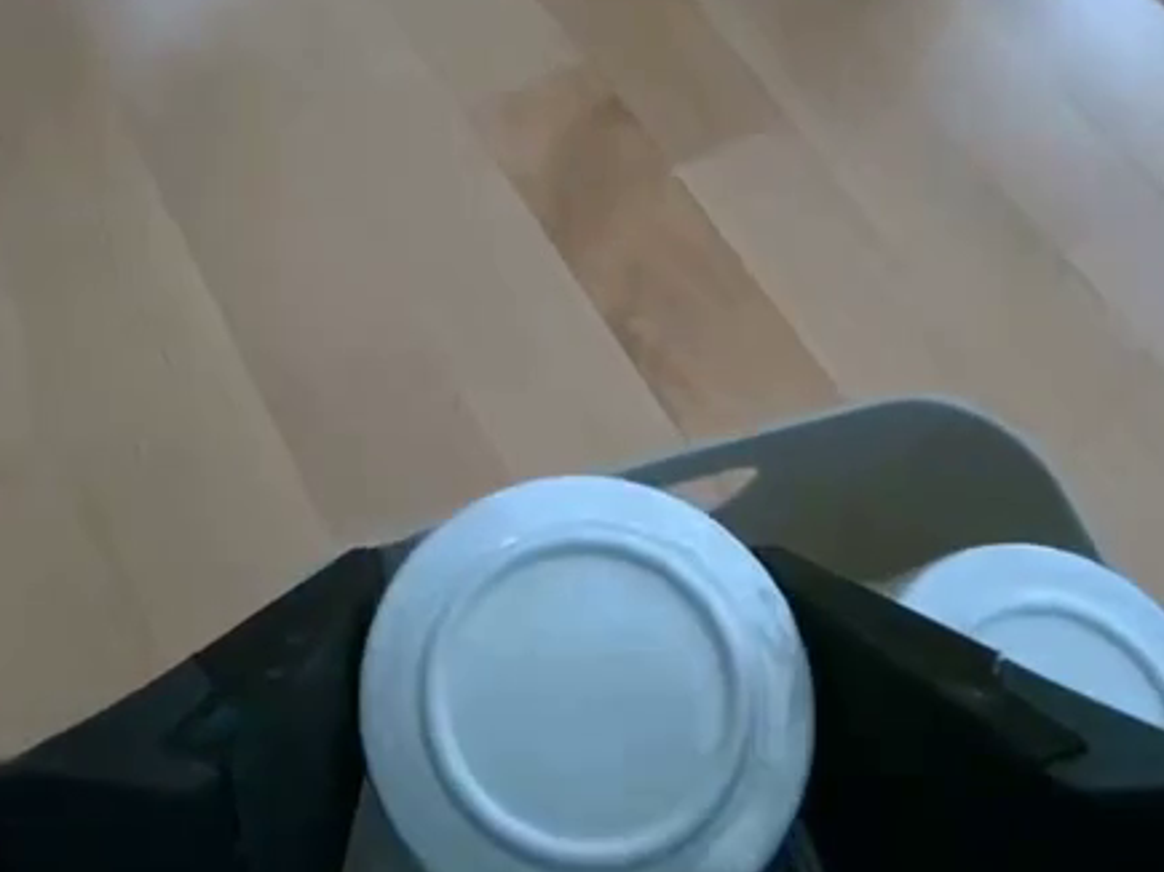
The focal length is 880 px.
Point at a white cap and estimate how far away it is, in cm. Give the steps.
Position in the image: (587, 723)
Opposite edges: (362, 699), (809, 699)
Size in the image = 809 - 362 = 447 px
Real size ≈ 4.3 cm
Depth = focal length × real size / size in the image = 880 × 4.3 / 447 = 8.5 cm
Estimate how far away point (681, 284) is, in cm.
25.8
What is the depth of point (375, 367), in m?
0.243
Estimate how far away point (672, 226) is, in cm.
26.7
